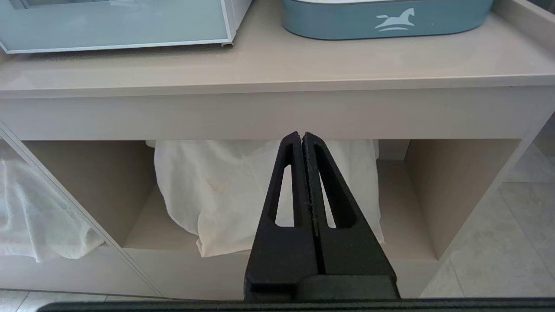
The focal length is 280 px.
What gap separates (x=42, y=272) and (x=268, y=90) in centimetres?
107.4

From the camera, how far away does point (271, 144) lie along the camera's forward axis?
22.66 inches

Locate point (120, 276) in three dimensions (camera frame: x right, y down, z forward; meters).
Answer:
(-0.513, 0.398, 0.910)

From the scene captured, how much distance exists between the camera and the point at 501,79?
0.33m

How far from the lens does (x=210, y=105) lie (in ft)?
1.29

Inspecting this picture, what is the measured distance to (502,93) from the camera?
13.74 inches

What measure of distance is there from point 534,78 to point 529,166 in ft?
4.48

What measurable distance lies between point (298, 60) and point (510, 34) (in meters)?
0.31

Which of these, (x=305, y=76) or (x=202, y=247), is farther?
(x=202, y=247)

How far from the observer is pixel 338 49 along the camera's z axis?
0.41 metres

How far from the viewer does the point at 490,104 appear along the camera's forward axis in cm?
36.1

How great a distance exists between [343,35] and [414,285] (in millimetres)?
716

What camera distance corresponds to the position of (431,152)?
0.71 metres

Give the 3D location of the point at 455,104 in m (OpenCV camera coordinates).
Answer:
(0.233, -0.067, 0.365)

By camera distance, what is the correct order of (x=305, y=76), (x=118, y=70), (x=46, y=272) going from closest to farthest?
(x=305, y=76)
(x=118, y=70)
(x=46, y=272)

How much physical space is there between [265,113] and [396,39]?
9.06 inches

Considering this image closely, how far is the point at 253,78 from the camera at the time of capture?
14.47 inches

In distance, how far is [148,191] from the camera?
0.88m

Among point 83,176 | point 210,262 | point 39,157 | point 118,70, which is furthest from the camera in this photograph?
point 210,262

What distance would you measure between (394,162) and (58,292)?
135.2 centimetres

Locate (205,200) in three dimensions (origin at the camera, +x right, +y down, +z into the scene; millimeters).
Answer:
(-179, 112, 696)

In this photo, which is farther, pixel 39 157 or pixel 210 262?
pixel 210 262

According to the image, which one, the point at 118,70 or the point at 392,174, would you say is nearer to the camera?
the point at 118,70
